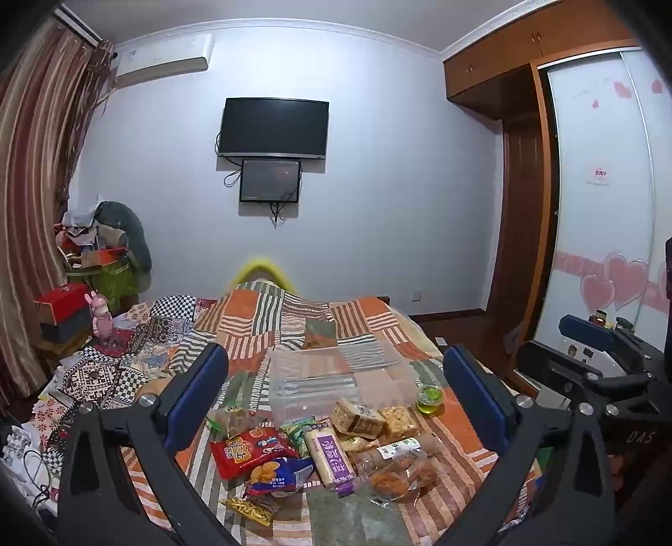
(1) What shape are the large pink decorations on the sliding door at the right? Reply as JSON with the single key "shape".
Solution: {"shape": "heart"}
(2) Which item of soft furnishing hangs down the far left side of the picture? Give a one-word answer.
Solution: Curtain
(3) I want to know how far the bed at (370, 324) is from the camera. [meters]
Solution: about 0.89 m
(4) Looking at this photo, what's the depth of point (396, 148)? [meters]
Solution: about 1.77 m
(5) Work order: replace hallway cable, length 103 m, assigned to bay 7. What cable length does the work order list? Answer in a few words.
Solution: 103 m
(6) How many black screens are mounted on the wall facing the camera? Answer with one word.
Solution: Two
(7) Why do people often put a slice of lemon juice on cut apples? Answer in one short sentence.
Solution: Lemon juice slows the apples from turning brown.
